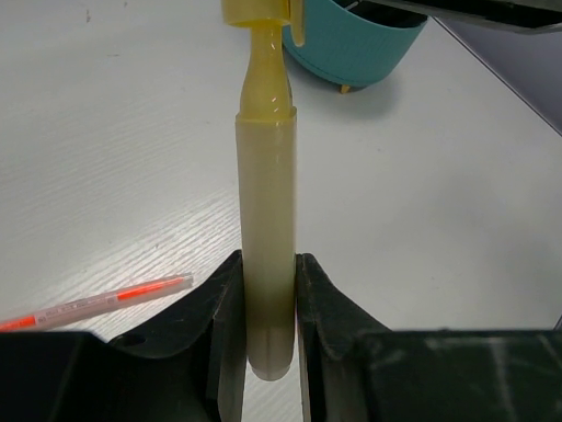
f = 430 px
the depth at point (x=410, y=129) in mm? Around 479 millimeters.
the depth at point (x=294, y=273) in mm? Around 125 millimeters.
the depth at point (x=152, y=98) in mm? Around 385 millimeters.
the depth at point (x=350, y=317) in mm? Around 87 millimeters.
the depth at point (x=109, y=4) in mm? Around 431 millimeters.
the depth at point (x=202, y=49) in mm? Around 439 millimeters.
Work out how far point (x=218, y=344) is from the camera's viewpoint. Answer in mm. Around 71 millimeters.
